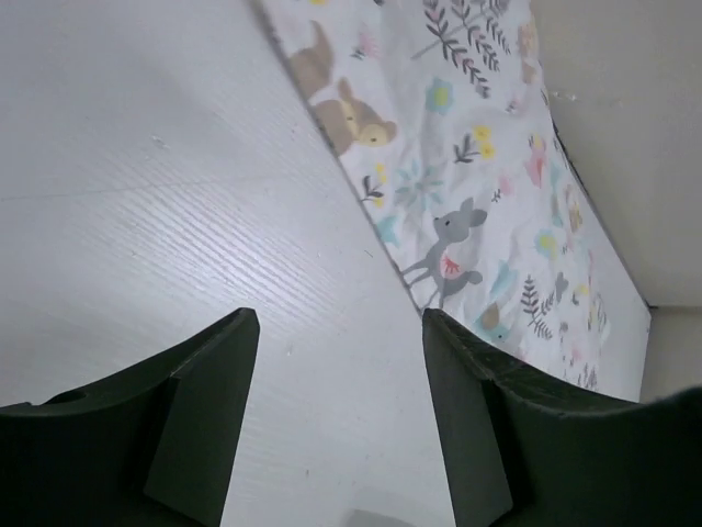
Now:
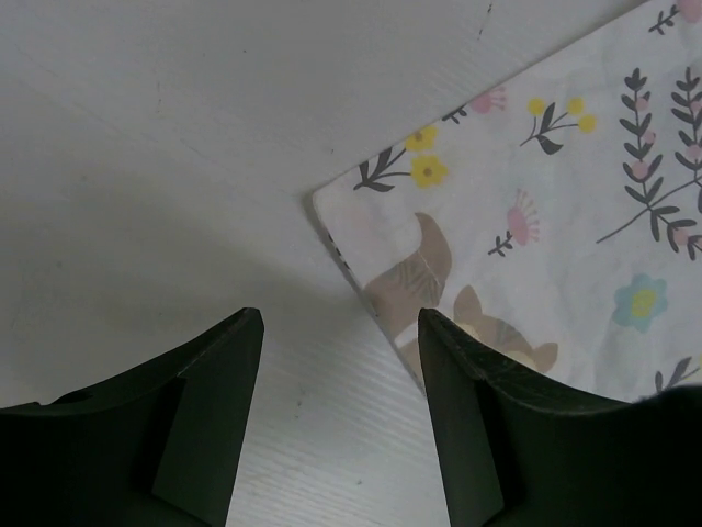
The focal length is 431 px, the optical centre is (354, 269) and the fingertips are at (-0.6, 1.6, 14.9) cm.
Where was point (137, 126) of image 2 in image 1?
out of view
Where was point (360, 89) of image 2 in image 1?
out of view
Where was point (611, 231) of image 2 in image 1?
[419, 51]
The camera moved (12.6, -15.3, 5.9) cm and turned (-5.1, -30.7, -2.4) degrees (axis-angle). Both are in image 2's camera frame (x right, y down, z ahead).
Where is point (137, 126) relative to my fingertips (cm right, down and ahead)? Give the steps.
Same point in image 1: out of view, so can't triangulate
Estimated depth ≈ 14.6 cm
Right of the camera = (x − centre x) × depth ÷ focal length = (137 − 354) × 14.6 ÷ 431 = -7.4 cm
Down from the camera = (y − centre y) × depth ÷ focal length = (126 − 269) × 14.6 ÷ 431 = -4.8 cm
From the fingertips = (right, down, depth) − fingertips = (-7.4, -4.8, 14.6) − (-0.6, 1.6, 14.9) = (-6.8, -6.4, -0.3) cm
Is that point where the fingertips would close? no
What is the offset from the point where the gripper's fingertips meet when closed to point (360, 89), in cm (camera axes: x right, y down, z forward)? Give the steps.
Same point in image 1: out of view, so can't triangulate
Estimated depth ≈ 15.9 cm
Right of the camera = (x − centre x) × depth ÷ focal length = (360 − 354) × 15.9 ÷ 431 = 0.2 cm
Down from the camera = (y − centre y) × depth ÷ focal length = (89 − 269) × 15.9 ÷ 431 = -6.6 cm
From the fingertips = (right, down, depth) − fingertips = (0.2, -6.6, 15.9) − (-0.6, 1.6, 14.9) = (0.8, -8.2, 1.0) cm
Is that point where the fingertips would close? no
